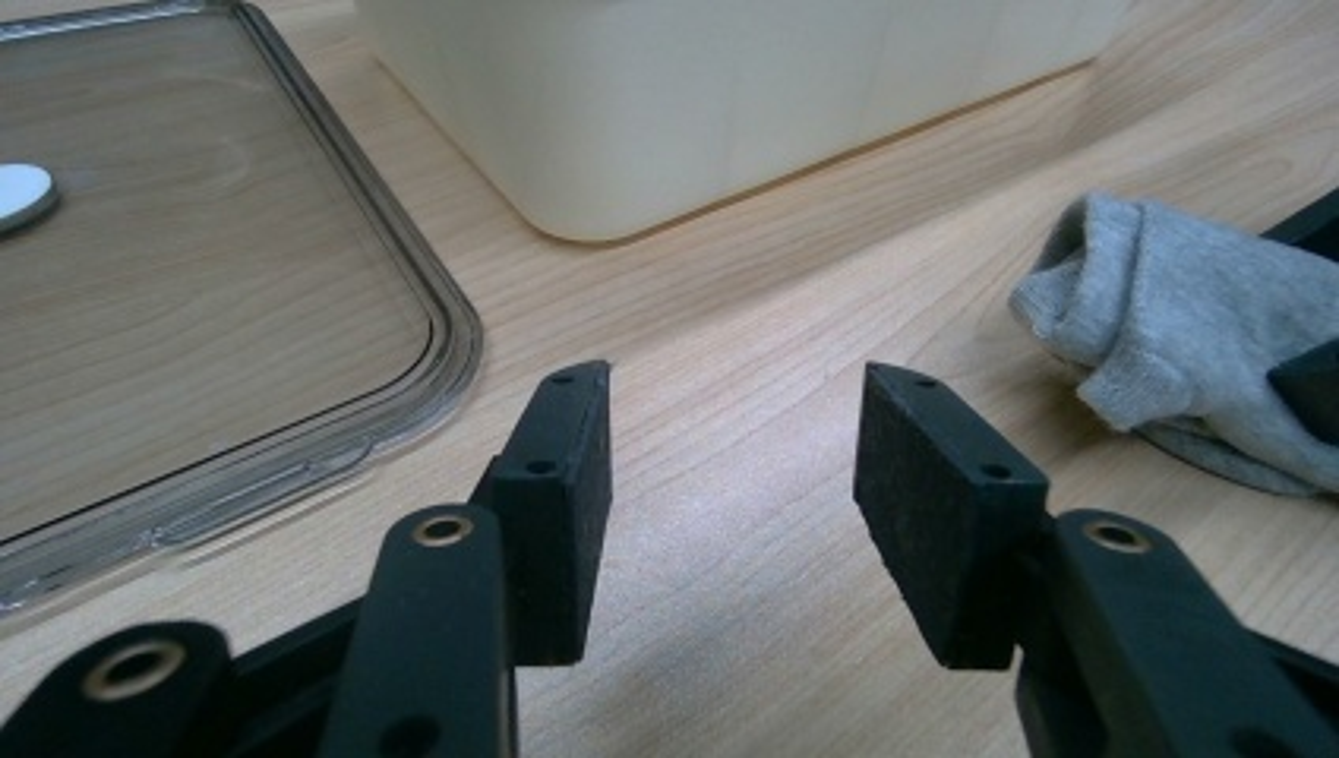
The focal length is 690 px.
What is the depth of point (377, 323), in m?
0.177
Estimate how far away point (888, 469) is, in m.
0.090
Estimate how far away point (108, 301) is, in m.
0.181
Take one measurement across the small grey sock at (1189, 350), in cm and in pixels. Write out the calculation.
Actual size ~ 4.9 cm
Endpoints: (1158, 444), (1230, 228)
Size in pixels = sqrt((1230 - 1158)**2 + (444 - 228)**2) = 228 px
